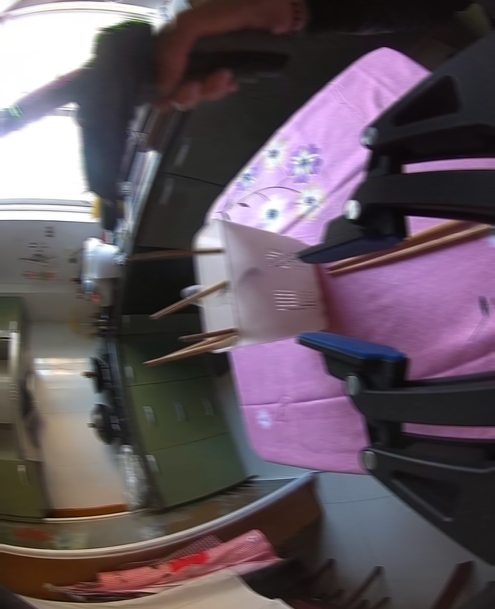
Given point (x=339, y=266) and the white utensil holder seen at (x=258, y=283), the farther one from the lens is point (x=339, y=266).
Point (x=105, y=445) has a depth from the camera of 1550 millimetres.
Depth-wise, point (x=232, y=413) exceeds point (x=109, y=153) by 1704 millimetres.
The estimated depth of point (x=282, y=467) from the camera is 1379 millimetres.
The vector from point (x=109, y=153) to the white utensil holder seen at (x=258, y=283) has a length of 195 millimetres.
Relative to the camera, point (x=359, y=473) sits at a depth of 275 millimetres.
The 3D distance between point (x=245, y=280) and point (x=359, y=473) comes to 318 millimetres.
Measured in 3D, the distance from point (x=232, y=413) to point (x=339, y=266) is 1763 millimetres.
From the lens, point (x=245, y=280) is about 260 millimetres away.
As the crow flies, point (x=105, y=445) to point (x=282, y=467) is 1389 millimetres.
